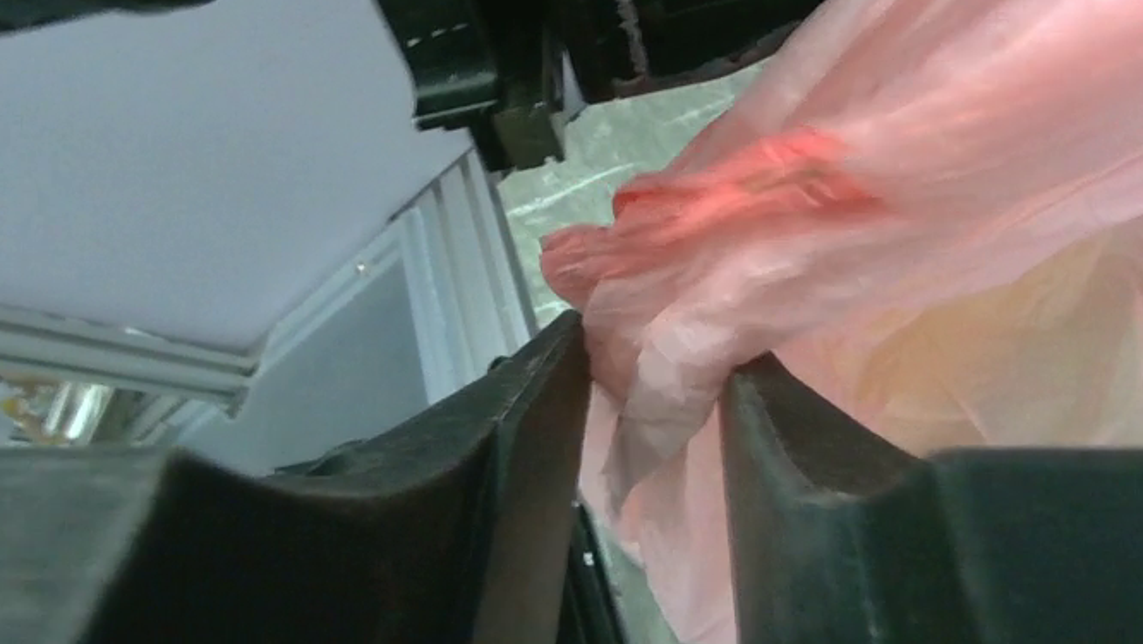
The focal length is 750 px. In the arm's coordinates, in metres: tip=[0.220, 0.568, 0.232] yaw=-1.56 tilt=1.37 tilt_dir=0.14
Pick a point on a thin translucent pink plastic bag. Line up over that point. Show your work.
Thin translucent pink plastic bag: at (1027, 205)
Spot straight below the gripper: (650, 328)
Offset right in the picture ≈ 0.072 m
Offset up in the picture ≈ 0.007 m
Picture right, in the arm's axes = (cos(yaw), sin(yaw)) = (cos(-1.56), sin(-1.56)) = (0.011, -1.000)
Picture up, in the arm's axes = (-sin(yaw), cos(yaw)) = (1.000, 0.011)
Move = offset right × picture right + offset up × picture up = 0.072 × (0.011, -1.000) + 0.007 × (1.000, 0.011) = (0.008, -0.072) m
Goal = tip + move = (0.220, 0.568) + (0.008, -0.072) = (0.228, 0.496) m
Length of the move = √(0.008² + (-0.072)²) = 0.072 m
Already lined up (within 0.02 m)? 0.072 ≥ 0.02, so no
